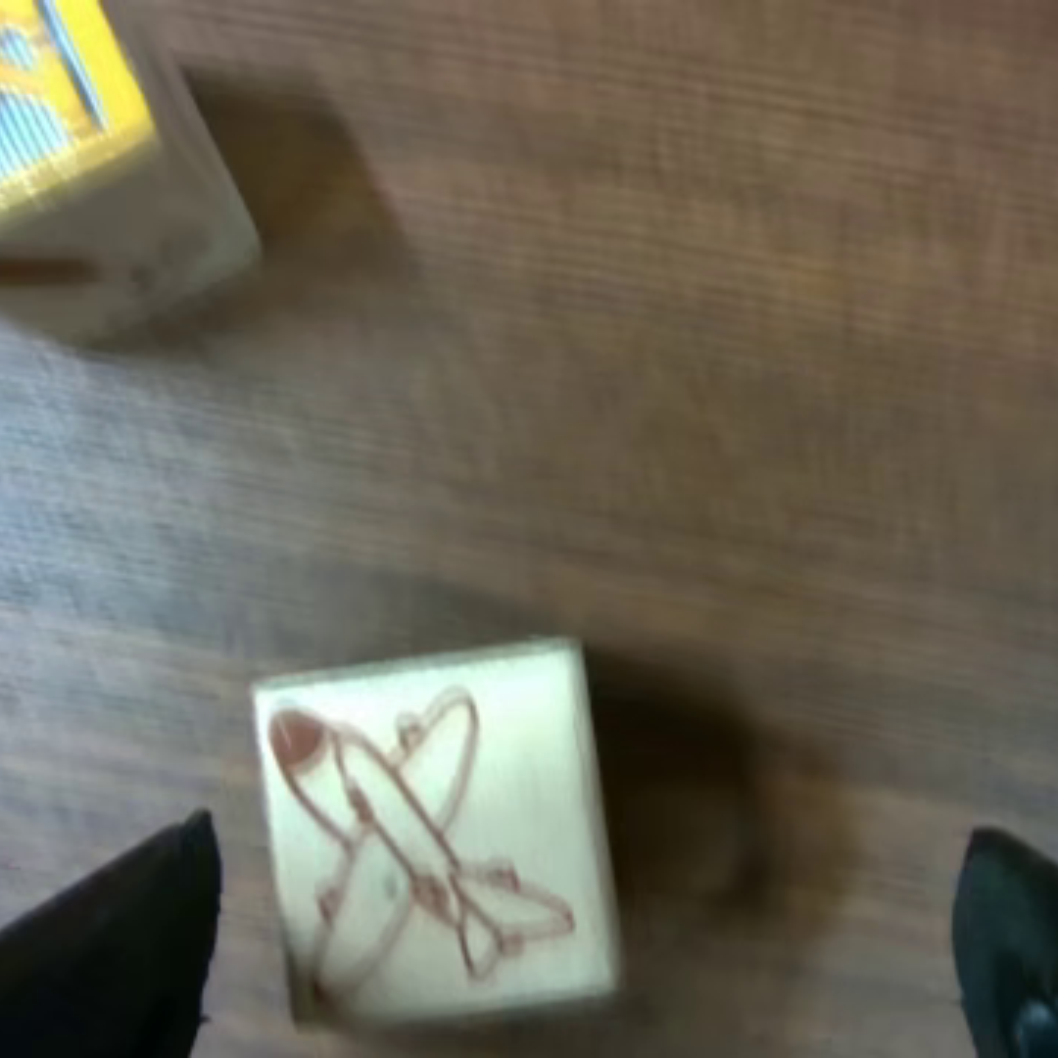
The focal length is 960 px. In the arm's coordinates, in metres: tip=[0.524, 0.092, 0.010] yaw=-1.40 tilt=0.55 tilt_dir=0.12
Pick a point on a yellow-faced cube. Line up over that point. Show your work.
Yellow-faced cube: at (24, 163)
Spot straight below the gripper: (585, 875)
Error right in the image: about -0.055 m
Error up in the image: about 0.068 m
Image right, in the arm's axes = (cos(yaw), sin(yaw)) = (cos(-1.40), sin(-1.40)) = (0.170, -0.985)
Image up, in the arm's axes = (-sin(yaw), cos(yaw)) = (0.985, 0.170)
Move = error right * image right + error up * image up = -0.055 * (0.170, -0.985) + 0.068 * (0.985, 0.170) = (0.058, 0.066) m
Goal = tip + move = (0.524, 0.092) + (0.058, 0.066) = (0.582, 0.158) m
Distance to move = sqrt(0.058^2 + 0.066^2) = 0.088 m
Lined up before moving (within 0.02 m)? 0.088 >= 0.02, so no
